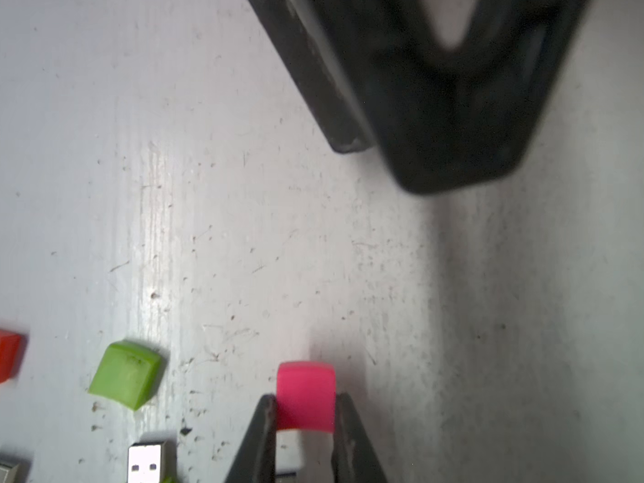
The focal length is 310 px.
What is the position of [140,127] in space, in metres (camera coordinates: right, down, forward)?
(-0.077, -0.045, 0.125)

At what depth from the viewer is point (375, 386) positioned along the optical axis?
121mm

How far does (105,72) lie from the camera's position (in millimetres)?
127

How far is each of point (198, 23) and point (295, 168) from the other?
0.076 metres

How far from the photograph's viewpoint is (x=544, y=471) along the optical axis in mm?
123

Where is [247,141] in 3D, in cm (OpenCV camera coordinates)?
(-3.2, -4.0, 12.8)

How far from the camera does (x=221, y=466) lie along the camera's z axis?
0.113 meters

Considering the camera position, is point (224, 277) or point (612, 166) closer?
point (224, 277)

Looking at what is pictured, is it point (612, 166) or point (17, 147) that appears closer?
point (17, 147)

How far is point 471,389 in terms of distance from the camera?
0.124 meters

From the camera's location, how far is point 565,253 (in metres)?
0.135

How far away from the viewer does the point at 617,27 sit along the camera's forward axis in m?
0.151

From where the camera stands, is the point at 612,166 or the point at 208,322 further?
the point at 612,166

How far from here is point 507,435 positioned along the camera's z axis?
0.405 ft

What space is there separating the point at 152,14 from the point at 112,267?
10.6 centimetres

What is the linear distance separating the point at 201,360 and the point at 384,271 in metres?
0.079

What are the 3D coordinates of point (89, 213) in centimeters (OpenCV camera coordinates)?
(-9.5, -1.1, 11.9)

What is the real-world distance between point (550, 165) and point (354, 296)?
0.332 ft

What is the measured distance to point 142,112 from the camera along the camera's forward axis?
126 mm

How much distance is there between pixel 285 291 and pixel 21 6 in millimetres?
167

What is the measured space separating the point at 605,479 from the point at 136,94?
0.236 m
